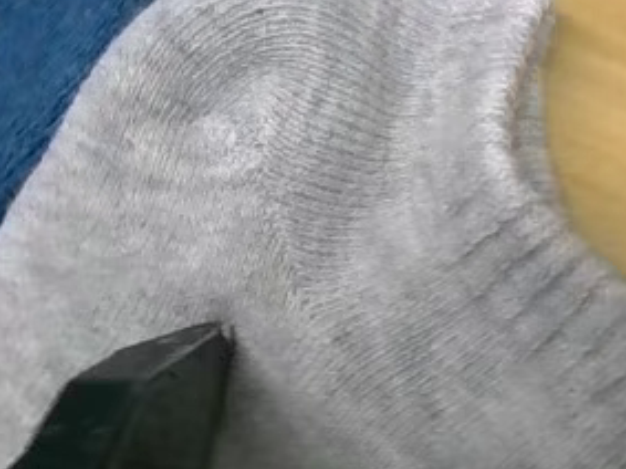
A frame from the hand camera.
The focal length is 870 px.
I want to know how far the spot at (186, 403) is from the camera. About 3.3 in
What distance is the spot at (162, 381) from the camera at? About 3.2 in
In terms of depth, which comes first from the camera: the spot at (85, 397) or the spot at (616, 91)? The spot at (85, 397)
